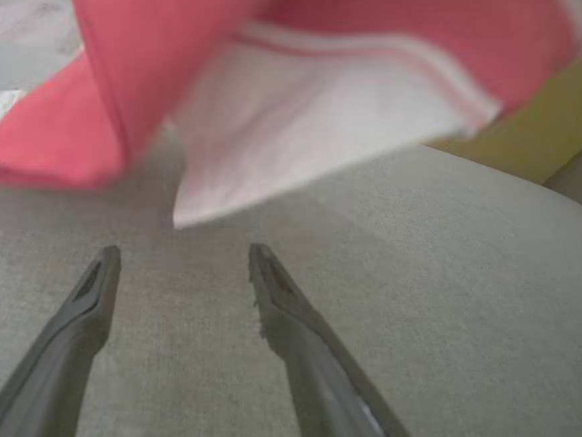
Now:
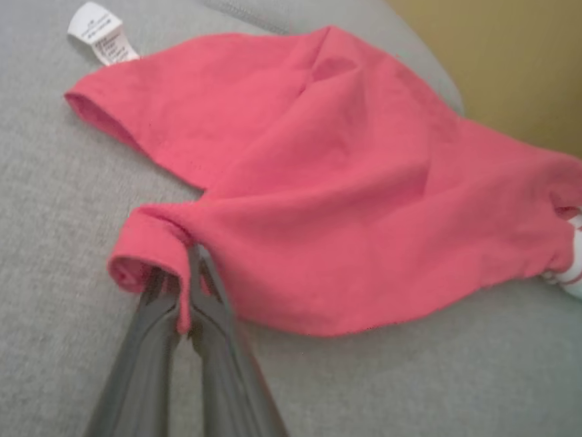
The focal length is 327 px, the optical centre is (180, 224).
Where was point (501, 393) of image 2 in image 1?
[387, 378]
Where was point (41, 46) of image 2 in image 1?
out of view
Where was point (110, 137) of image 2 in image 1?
[31, 207]
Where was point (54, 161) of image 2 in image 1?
out of view
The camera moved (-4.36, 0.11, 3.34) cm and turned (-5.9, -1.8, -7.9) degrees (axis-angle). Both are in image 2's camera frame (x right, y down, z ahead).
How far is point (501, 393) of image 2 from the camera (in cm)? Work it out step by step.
Same point in image 1: (387, 378)
Lens distortion: too large to triangulate
Estimated depth ~ 14.1 cm
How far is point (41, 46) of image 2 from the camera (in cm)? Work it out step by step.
Same point in image 1: out of view, so can't triangulate
Estimated depth ~ 18.8 cm
